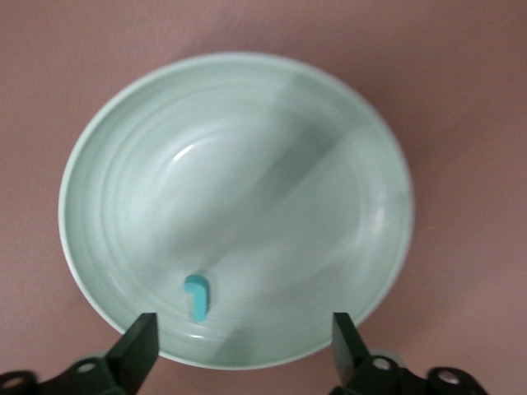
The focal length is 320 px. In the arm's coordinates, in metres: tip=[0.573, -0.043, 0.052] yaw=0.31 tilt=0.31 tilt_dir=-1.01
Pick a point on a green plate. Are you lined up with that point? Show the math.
Green plate: pixel (248, 132)
Going straight down, the gripper lands at: (244, 266)
Error right in the image ≈ 0.006 m
Error up in the image ≈ 0.087 m
Image right, in the arm's axes = (cos(yaw), sin(yaw)) = (cos(0.31), sin(0.31)) = (0.952, 0.305)
Image up, in the arm's axes = (-sin(yaw), cos(yaw)) = (-0.305, 0.952)
Move = error right · image right + error up · image up = 0.006 · (0.952, 0.305) + 0.087 · (-0.305, 0.952) = (-0.021, 0.085) m
New position = tip + move = (0.573, -0.043) + (-0.021, 0.085) = (0.552, 0.042) m
Length of the move = √((-0.021)² + 0.085²) = 0.088 m
Lined up (within 0.02 m)? 0.088 ≥ 0.02, so no
